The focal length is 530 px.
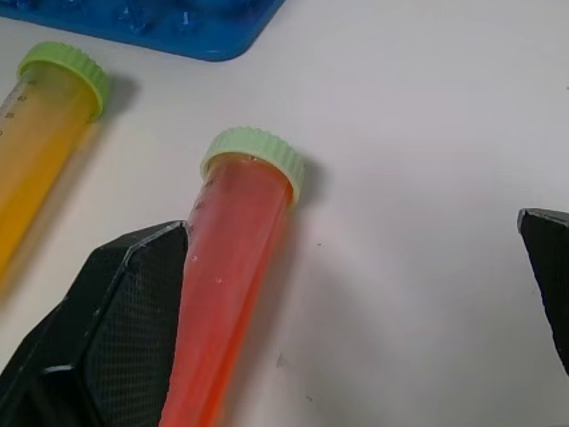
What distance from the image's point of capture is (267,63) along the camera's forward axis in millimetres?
242

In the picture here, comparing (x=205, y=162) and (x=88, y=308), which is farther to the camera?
(x=205, y=162)

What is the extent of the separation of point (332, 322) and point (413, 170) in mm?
68

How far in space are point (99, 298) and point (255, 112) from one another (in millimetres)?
163

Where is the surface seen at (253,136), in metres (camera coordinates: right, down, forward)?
(-0.010, -0.025, 0.178)

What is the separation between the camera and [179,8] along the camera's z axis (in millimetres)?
260

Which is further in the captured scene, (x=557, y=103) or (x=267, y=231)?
(x=557, y=103)

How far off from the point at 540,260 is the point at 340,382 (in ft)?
0.256

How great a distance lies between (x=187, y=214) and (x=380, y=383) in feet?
0.299

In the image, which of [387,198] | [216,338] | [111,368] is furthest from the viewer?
[387,198]

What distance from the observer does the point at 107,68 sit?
0.828 ft

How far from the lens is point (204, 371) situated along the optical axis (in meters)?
0.144

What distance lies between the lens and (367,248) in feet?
0.583

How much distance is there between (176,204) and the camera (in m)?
0.197

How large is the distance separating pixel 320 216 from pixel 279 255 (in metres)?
0.021

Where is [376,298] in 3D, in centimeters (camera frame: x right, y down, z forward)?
(2.9, 2.7, 16.6)

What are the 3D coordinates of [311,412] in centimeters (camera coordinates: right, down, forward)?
(0.8, 5.7, 14.8)

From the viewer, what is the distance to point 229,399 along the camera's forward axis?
15.1 centimetres

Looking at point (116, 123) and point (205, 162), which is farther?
point (116, 123)

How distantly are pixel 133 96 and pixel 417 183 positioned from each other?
130 millimetres

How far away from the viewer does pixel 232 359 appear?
15.3 cm

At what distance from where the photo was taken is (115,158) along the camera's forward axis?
21.4 cm

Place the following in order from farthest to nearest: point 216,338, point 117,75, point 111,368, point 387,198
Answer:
point 117,75
point 387,198
point 216,338
point 111,368
